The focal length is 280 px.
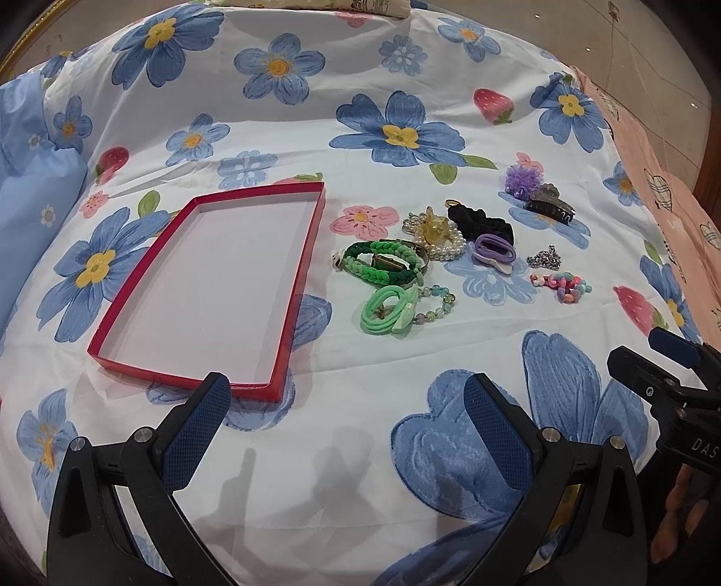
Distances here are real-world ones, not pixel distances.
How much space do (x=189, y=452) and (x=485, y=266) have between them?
0.990 ft

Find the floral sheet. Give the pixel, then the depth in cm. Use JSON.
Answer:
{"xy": [370, 72], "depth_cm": 45.4}

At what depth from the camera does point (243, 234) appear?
1.079 ft

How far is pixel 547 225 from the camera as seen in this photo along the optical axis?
32.9 cm

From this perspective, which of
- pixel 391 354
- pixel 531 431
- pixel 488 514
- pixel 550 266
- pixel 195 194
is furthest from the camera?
pixel 195 194

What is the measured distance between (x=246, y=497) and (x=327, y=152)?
0.50m

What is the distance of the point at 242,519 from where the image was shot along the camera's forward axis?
0.376 ft

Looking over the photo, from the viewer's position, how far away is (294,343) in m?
0.21

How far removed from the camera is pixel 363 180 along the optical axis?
389mm

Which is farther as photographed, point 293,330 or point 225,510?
point 293,330

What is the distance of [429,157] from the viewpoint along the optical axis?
1.499ft

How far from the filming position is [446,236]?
0.29 meters

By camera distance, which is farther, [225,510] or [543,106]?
[543,106]

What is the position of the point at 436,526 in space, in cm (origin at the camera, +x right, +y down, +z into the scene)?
(5.0, 12.8, 10.9)

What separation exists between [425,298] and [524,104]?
2.189 ft

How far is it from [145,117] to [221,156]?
24.3 cm

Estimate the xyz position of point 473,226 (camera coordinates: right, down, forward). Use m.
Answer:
(0.146, -0.082, 0.292)

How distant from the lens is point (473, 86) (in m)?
0.48
